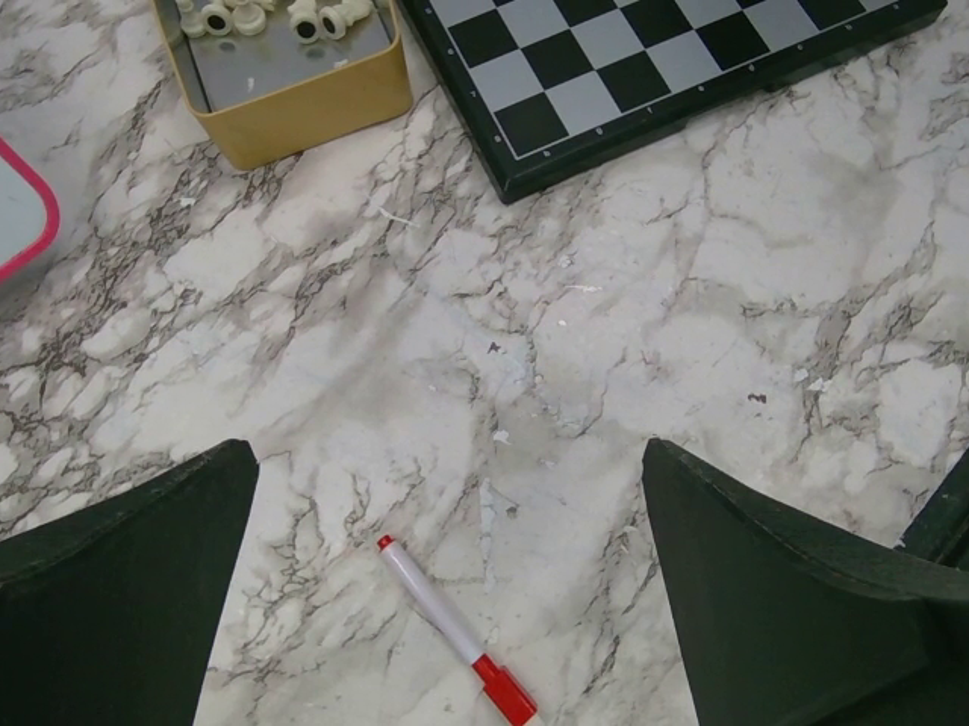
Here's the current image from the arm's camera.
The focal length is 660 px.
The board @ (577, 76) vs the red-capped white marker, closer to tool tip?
the red-capped white marker
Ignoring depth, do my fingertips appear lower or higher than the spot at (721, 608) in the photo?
higher
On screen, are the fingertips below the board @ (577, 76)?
yes
